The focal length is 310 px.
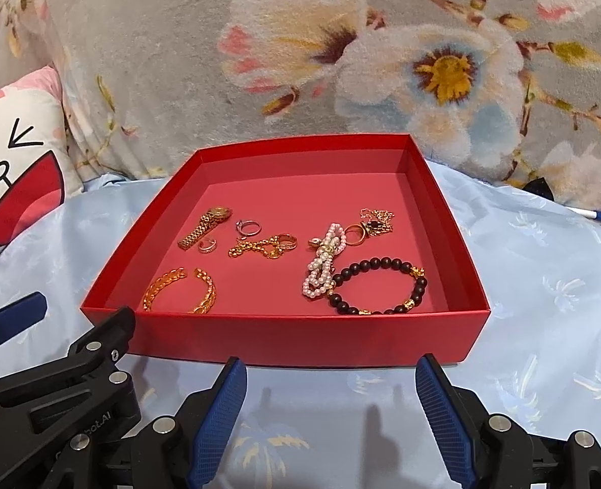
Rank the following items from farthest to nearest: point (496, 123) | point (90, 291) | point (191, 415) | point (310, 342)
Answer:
point (496, 123), point (90, 291), point (310, 342), point (191, 415)

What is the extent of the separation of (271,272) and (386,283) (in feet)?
0.285

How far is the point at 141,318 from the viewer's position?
155 mm

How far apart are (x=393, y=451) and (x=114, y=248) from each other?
1.043 feet

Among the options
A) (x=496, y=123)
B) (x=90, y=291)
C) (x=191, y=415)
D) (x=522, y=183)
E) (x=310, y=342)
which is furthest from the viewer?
(x=522, y=183)

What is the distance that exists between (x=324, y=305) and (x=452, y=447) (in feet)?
0.476

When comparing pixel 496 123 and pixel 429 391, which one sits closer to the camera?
pixel 429 391

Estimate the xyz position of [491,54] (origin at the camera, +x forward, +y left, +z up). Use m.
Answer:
(0.243, -0.193, 0.212)

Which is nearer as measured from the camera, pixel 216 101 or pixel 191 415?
pixel 191 415

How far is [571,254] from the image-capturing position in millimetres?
215

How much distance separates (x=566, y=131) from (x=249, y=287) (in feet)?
1.295

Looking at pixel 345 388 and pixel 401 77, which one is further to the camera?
pixel 401 77

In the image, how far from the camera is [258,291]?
0.226 meters

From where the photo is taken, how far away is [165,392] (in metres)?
0.165

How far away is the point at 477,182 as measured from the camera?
319 mm

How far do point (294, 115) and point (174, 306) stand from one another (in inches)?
10.58

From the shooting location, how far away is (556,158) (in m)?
0.288

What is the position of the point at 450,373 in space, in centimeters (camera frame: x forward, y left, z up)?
(16.0, -8.9, -7.6)

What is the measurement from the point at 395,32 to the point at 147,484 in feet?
1.235

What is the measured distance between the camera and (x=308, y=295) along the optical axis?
21.2 centimetres

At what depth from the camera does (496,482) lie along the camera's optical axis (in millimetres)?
42

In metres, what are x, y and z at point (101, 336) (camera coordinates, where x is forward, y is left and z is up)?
(0.117, 0.092, -0.038)

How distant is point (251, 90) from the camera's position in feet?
1.174
